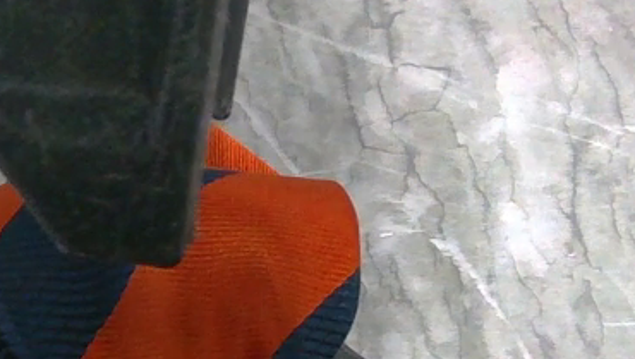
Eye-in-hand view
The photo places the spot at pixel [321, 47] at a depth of 170 millimetres.
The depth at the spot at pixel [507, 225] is 166 millimetres.
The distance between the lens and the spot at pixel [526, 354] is 161 millimetres.
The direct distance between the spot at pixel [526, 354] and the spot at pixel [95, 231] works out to 116 millimetres.
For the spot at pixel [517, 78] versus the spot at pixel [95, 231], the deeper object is the spot at pixel [517, 78].
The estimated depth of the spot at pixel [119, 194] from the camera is 67 millimetres.
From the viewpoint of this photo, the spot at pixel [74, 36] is 62 millimetres away.
